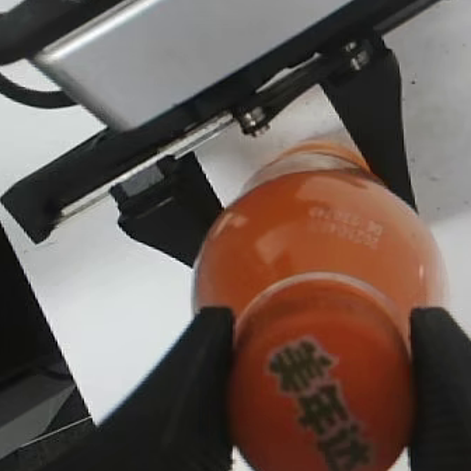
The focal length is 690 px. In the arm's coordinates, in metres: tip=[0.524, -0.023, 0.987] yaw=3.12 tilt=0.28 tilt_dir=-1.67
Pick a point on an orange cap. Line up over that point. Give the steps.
Orange cap: pixel (320, 391)
Spot straight below the gripper: (324, 360)
Gap right in the image ≈ -0.001 m
Gap up in the image ≈ 0.002 m
Image right, in the arm's axes = (cos(yaw), sin(yaw)) = (cos(3.12), sin(3.12)) = (-1.000, 0.022)
Image up, in the arm's axes = (-sin(yaw), cos(yaw)) = (-0.022, -1.000)
Move = gap right × image right + gap up × image up = -0.001 × (-1.000, 0.022) + 0.002 × (-0.022, -1.000) = (0.001, -0.002) m
Target = tip + move = (0.524, -0.023) + (0.001, -0.002) = (0.525, -0.025) m
Distance to move = √(0.001² + (-0.002)²) = 0.002 m
Lined up to begin with (within 0.02 m)? 0.002 < 0.02, so yes
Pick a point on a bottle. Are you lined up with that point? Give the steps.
Bottle: pixel (320, 261)
Spot straight below the gripper: (324, 360)
Gap right in the image ≈ 0.000 m
Gap up in the image ≈ 0.012 m
Image right, in the arm's axes = (cos(yaw), sin(yaw)) = (cos(3.12), sin(3.12)) = (-1.000, 0.022)
Image up, in the arm's axes = (-sin(yaw), cos(yaw)) = (-0.022, -1.000)
Move = gap right × image right + gap up × image up = 0.000 × (-1.000, 0.022) + 0.012 × (-0.022, -1.000) = (0.000, -0.012) m
Target = tip + move = (0.524, -0.023) + (0.000, -0.012) = (0.524, -0.035) m
Distance to move = √(0.000² + (-0.012)²) = 0.012 m
Lined up (within 0.02 m)? 0.012 < 0.02, so yes
